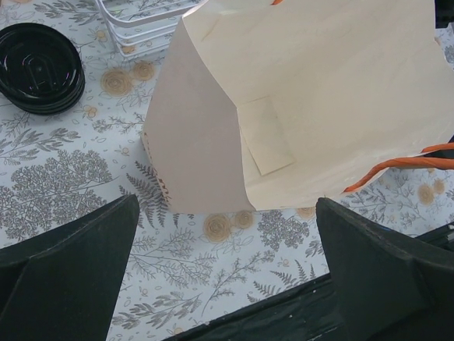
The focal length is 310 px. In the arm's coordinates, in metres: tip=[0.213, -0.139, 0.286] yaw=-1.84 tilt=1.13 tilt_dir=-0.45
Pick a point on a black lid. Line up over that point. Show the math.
Black lid: at (33, 65)
Spot straight below the gripper: (153, 222)
Gap right in the picture ≈ -0.144 m
Gap up in the picture ≈ 0.161 m
Picture right, in the arm's axes = (cos(yaw), sin(yaw)) = (cos(-1.84), sin(-1.84)) = (-0.266, -0.964)
Picture up, in the arm's axes = (-sin(yaw), cos(yaw)) = (0.964, -0.266)
Move = gap right × picture right + gap up × picture up = -0.144 × (-0.266, -0.964) + 0.161 × (0.964, -0.266) = (0.194, 0.096) m
New position = tip + move = (0.213, -0.139) + (0.194, 0.096) = (0.407, -0.043) m
Distance to move = √(0.194² + 0.096²) = 0.216 m
Lined up before the move (within 0.02 m)? 0.216 ≥ 0.02, so no
